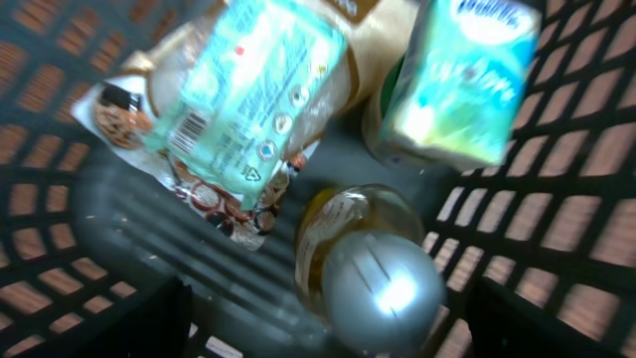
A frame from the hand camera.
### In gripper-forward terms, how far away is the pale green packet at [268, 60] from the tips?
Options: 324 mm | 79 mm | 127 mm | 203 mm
127 mm

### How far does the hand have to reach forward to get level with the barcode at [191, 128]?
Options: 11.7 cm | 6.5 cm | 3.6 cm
11.7 cm

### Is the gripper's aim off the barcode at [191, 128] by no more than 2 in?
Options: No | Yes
No

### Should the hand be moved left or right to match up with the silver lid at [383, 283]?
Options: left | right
right

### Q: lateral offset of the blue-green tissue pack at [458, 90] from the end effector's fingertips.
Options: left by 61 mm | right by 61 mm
right by 61 mm

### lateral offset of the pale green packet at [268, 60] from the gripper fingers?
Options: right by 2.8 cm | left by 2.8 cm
left by 2.8 cm

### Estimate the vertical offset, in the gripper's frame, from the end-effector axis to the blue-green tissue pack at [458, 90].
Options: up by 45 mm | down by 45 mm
up by 45 mm

